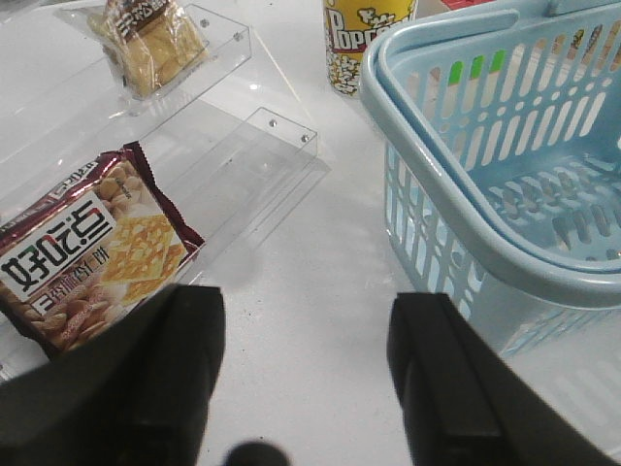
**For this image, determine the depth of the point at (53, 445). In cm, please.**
Roughly 6.3 centimeters from the viewpoint.

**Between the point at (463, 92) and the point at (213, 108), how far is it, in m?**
They're about 0.313 meters apart.

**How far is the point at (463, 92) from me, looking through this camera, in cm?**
The depth is 39.1 centimeters.

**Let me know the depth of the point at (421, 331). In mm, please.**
Estimated at 96 millimeters.

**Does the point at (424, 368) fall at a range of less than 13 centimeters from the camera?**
Yes

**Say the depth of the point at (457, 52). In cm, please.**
I'd estimate 35.9 centimeters.

